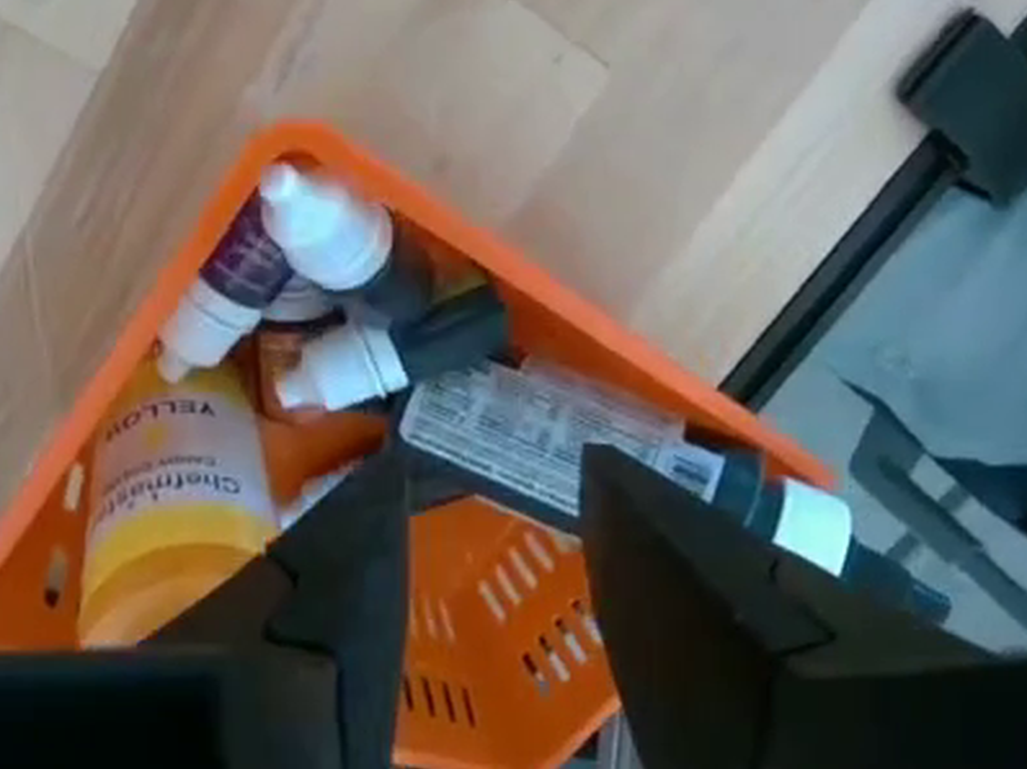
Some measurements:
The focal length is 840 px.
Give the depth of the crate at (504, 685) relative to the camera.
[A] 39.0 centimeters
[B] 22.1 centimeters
B

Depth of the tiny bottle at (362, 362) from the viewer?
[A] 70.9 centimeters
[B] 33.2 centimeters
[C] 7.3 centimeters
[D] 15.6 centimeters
D

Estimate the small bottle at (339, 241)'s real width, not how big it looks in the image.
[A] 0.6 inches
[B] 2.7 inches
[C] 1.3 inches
A

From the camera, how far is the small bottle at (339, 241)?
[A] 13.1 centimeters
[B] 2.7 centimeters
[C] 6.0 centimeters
A

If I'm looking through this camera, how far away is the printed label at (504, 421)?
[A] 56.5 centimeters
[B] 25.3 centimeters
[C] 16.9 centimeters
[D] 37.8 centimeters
C

